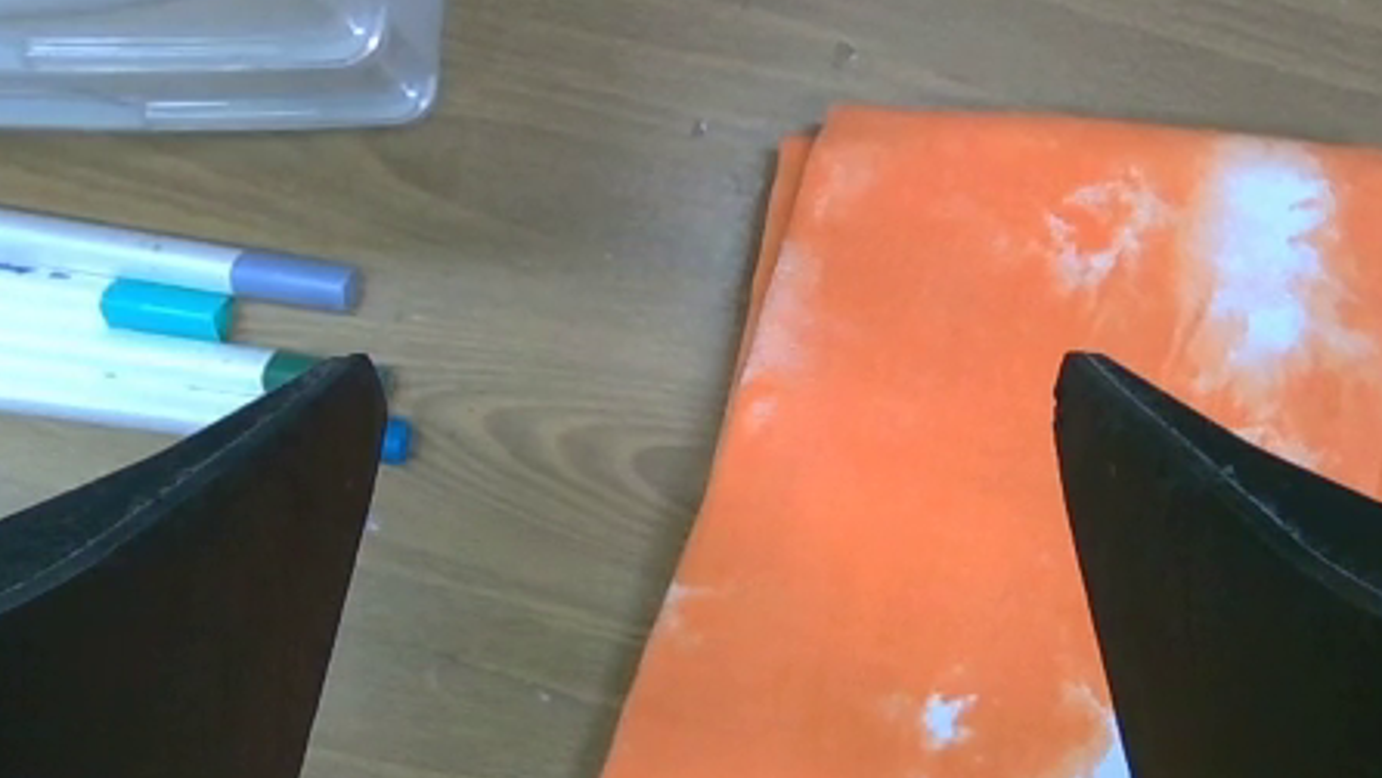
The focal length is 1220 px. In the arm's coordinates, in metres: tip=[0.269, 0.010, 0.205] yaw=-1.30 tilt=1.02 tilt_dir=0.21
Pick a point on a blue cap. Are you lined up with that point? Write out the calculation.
Blue cap: at (137, 308)
Going straight down, the gripper lands at: (680, 392)
Offset right in the image ~ -0.143 m
Offset up in the image ~ 0.024 m
Image right, in the arm's axes = (cos(yaw), sin(yaw)) = (cos(-1.30), sin(-1.30)) = (0.267, -0.964)
Image up, in the arm's axes = (-sin(yaw), cos(yaw)) = (0.964, 0.267)
Move = offset right * image right + offset up * image up = -0.143 * (0.267, -0.964) + 0.024 * (0.964, 0.267) = (-0.015, 0.144) m
New position = tip + move = (0.269, 0.010) + (-0.015, 0.144) = (0.254, 0.154) m
Distance to move = sqrt((-0.015)**2 + 0.144**2) = 0.145 m
Lined up (within 0.02 m)? 0.145 >= 0.02, so no
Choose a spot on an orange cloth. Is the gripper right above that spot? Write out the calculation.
Orange cloth: at (866, 760)
Going straight down, the gripper lands at: (680, 392)
Offset right in the image ~ 0.046 m
Offset up in the image ~ -0.095 m
Image right, in the arm's axes = (cos(yaw), sin(yaw)) = (cos(-1.30), sin(-1.30)) = (0.267, -0.964)
Image up, in the arm's axes = (-sin(yaw), cos(yaw)) = (0.964, 0.267)
Move = offset right * image right + offset up * image up = 0.046 * (0.267, -0.964) + (-0.095) * (0.964, 0.267) = (-0.079, -0.070) m
New position = tip + move = (0.269, 0.010) + (-0.079, -0.070) = (0.190, -0.060) m
Distance to move = sqrt((-0.079)**2 + (-0.070)**2) = 0.106 m
Lined up (within 0.02 m)? 0.106 >= 0.02, so no
